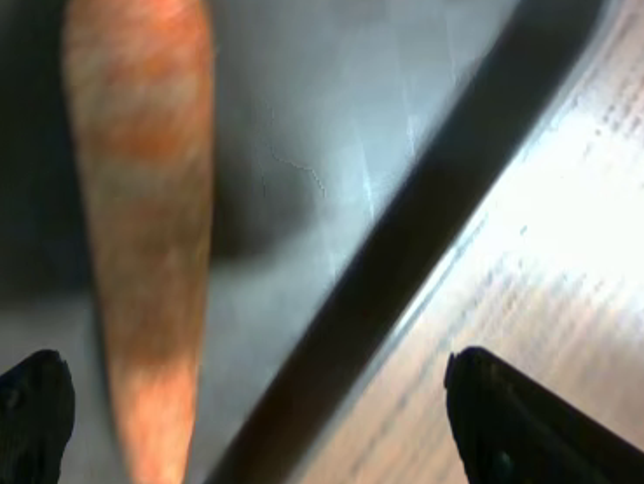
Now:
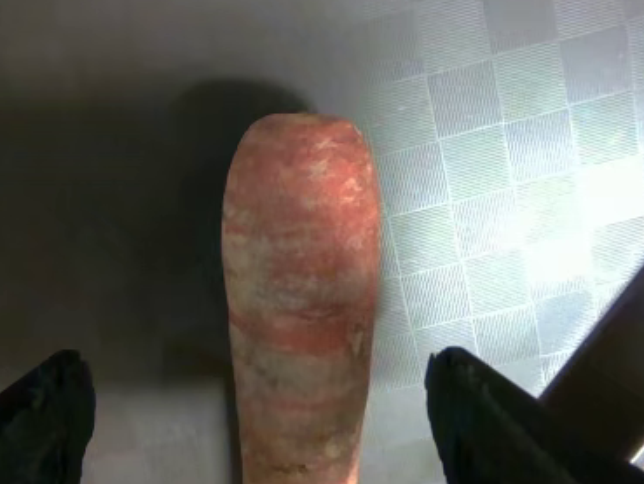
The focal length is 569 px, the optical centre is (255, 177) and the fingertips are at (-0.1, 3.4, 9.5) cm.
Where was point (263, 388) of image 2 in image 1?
[107, 202]
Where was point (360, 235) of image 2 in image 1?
[185, 48]
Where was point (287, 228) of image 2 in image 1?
[118, 36]
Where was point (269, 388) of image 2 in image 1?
[112, 200]
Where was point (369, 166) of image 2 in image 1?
out of view
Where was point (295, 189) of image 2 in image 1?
[124, 0]
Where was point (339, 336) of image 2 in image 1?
[173, 143]
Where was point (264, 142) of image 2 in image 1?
out of view
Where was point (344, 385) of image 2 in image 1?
[181, 194]
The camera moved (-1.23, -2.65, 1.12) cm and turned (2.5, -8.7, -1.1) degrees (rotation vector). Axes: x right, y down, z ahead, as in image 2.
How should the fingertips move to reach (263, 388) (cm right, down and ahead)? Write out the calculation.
Same point in image 1: (107, 202)
Lens distortion: small
With the camera's turn undone = (107, 202) rotated by (-2.5, 8.7, 1.1) degrees = (195, 224)
Parallax in y = 224 − 388 = -164 px
Pixels from centre = 224 − 177 = 47 px
Depth = (focal length × move down − pixels from centre × move ahead) / parallax = (569 × (-2.65) − 47 × 1.12) / (-164) = (-1507.85 − 52.64) / (-164) = -1560.49 / (-164) = 9.5 cm
Right of the camera = (x − centre x) × depth / focal length = (263 − 255) × 9.5 / 569 = 0.1 cm
Down from the camera = (y − centre y) × depth / focal length = (388 − 177) × 9.5 / 569 = 3.5 cm
Offset = (right, down, depth) − fingertips = (0.1, 3.5, 9.5) − (-0.1, 3.4, 9.5) = (0.2, 0.1, 0.0) cm
Would the fingertips close on that exact spot? yes
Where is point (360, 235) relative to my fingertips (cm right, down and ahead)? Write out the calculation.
Same point in image 1: (185, 48)
Lens distortion: small
With the camera's turn undone = (185, 48) rotated by (-2.5, 8.7, 1.1) degrees = (274, 74)
Parallax in y = 74 − 235 = -161 px
Pixels from centre = 74 − 177 = -103 px
Depth = (focal length × move down − pixels from centre × move ahead) / parallax = (569 × (-2.65) − (-103) × 1.12) / (-161) = (-1507.85 − (-115.36)) / (-161) = -1392.49 / (-161) = 8.6 cm
Right of the camera = (x − centre x) × depth / focal length = (360 − 255) × 8.6 / 569 = 1.6 cm
Down from the camera = (y − centre y) × depth / focal length = (235 − 177) × 8.6 / 569 = 0.9 cm
Offset = (right, down, depth) − fingertips = (1.6, 0.9, 8.6) − (-0.1, 3.4, 9.5) = (1.7, -2.5, -0.9) cm
Would the fingertips close on that exact spot? no
